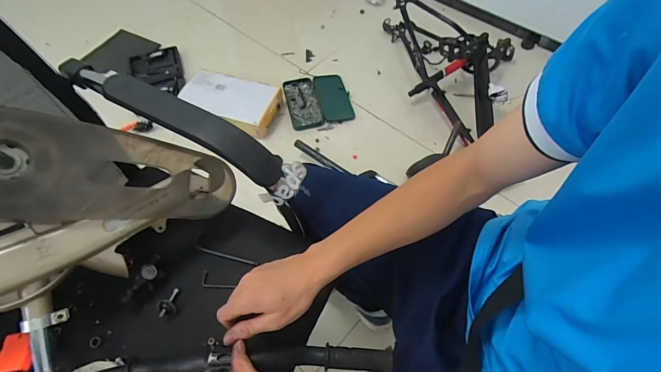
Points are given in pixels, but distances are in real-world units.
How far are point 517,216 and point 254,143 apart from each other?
38.1 cm

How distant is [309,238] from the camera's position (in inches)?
22.40

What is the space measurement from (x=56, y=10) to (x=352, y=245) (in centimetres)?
196.8

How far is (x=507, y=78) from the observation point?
4.824ft

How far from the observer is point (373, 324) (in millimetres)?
887

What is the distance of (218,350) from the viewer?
0.403m

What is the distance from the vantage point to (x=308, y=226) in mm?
568

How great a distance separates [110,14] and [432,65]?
1581 mm

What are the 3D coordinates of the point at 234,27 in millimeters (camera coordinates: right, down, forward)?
(-443, -733, 1591)

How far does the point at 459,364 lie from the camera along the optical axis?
43.7cm

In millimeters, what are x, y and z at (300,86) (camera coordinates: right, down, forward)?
(-117, -389, 1345)

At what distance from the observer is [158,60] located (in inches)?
55.47

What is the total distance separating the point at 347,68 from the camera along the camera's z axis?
55.26 inches

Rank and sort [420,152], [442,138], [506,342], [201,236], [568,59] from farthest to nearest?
[442,138], [420,152], [201,236], [506,342], [568,59]

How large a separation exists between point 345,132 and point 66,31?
139.5 centimetres

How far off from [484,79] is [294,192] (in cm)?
119.6

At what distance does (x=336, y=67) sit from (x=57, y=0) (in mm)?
1360

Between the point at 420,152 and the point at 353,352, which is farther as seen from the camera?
the point at 420,152

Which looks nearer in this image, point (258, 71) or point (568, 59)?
point (568, 59)

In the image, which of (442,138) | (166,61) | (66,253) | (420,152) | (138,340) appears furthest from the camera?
(442,138)

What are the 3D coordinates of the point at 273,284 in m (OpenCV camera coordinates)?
(-0.066, 0.115, 0.403)

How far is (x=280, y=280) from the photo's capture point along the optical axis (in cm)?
40.5

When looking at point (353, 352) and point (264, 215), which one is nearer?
point (353, 352)
